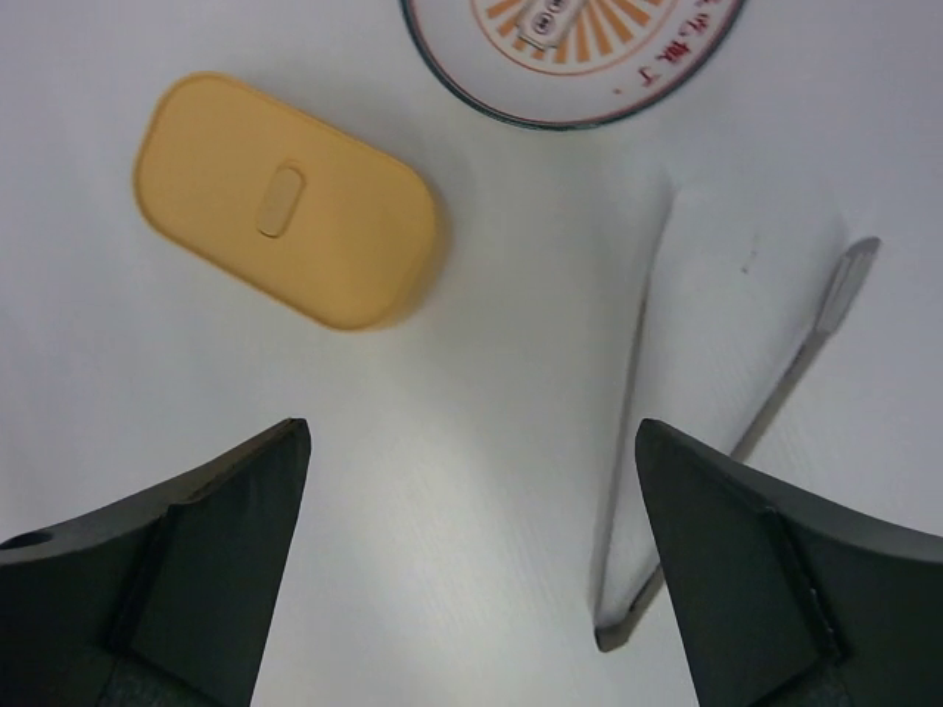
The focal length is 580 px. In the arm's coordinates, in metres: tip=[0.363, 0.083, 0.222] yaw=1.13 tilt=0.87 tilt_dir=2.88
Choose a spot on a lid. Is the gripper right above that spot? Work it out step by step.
Lid: at (283, 199)
Where the gripper would land: (545, 384)
Offset right in the picture: about -0.142 m
Offset up in the picture: about 0.107 m
Picture right, in the arm's axes = (cos(yaw), sin(yaw)) = (cos(1.13), sin(1.13)) = (0.427, 0.904)
Picture up, in the arm's axes = (-sin(yaw), cos(yaw)) = (-0.904, 0.427)
Move = offset right * picture right + offset up * picture up = -0.142 * (0.427, 0.904) + 0.107 * (-0.904, 0.427) = (-0.157, -0.083) m
Goal = tip + move = (0.363, 0.083) + (-0.157, -0.083) = (0.206, 0.000) m
Distance to move = sqrt((-0.157)^2 + (-0.083)^2) = 0.178 m
Lined up (within 0.02 m)? 0.178 >= 0.02, so no
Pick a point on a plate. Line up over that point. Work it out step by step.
Plate: at (551, 65)
Where the gripper would land: (545, 384)
Offset right in the picture: about 0.007 m
Offset up in the picture: about 0.190 m
Picture right, in the arm's axes = (cos(yaw), sin(yaw)) = (cos(1.13), sin(1.13)) = (0.427, 0.904)
Picture up, in the arm's axes = (-sin(yaw), cos(yaw)) = (-0.904, 0.427)
Move = offset right * picture right + offset up * picture up = 0.007 * (0.427, 0.904) + 0.190 * (-0.904, 0.427) = (-0.169, 0.087) m
Goal = tip + move = (0.363, 0.083) + (-0.169, 0.087) = (0.194, 0.170) m
Distance to move = sqrt((-0.169)^2 + 0.087^2) = 0.190 m
Already lined up (within 0.02 m)? 0.190 >= 0.02, so no
